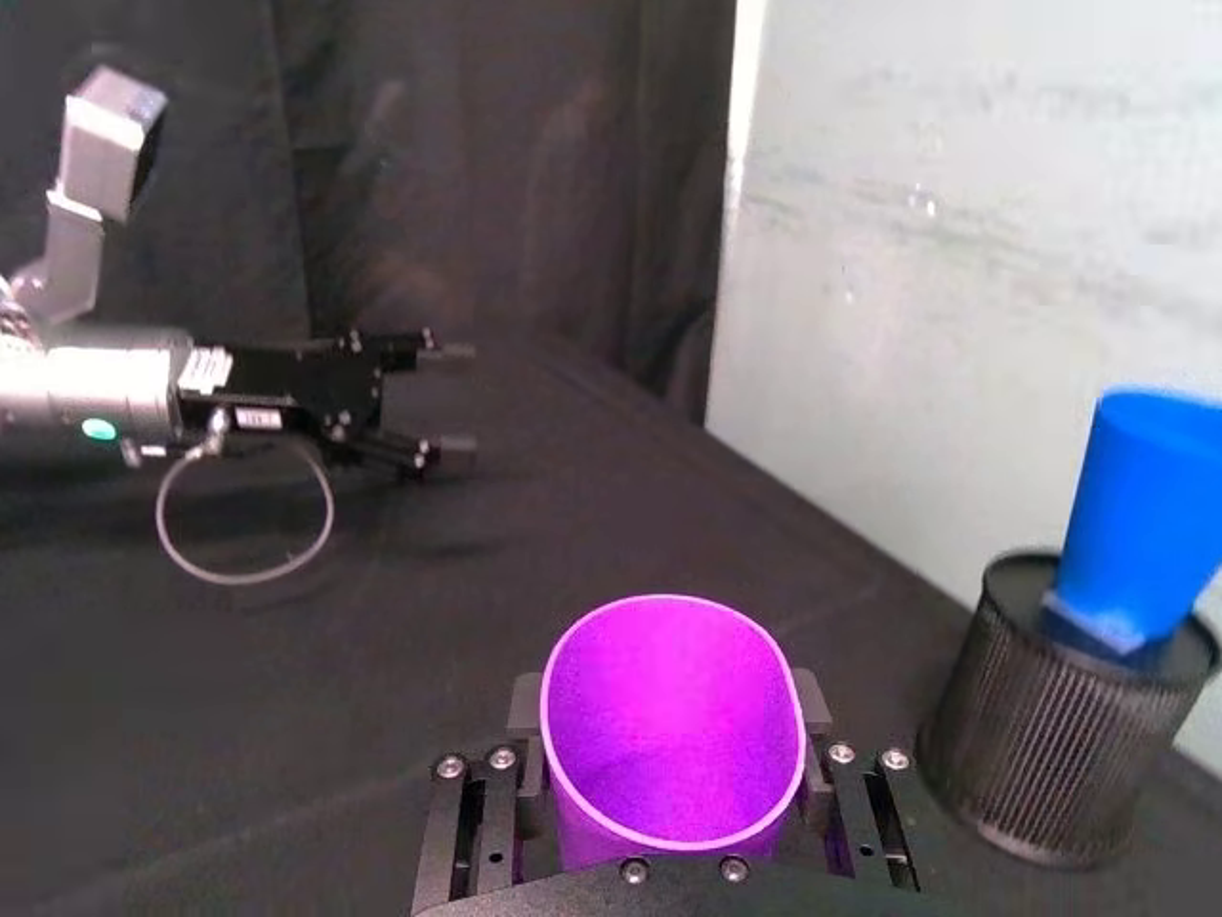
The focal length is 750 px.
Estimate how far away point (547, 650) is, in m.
0.40
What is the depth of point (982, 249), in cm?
69.9
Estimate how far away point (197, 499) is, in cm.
50.3
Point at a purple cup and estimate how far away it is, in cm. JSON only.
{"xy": [669, 702], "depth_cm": 17.0}
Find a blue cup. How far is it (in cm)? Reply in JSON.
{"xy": [1142, 543], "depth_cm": 26.8}
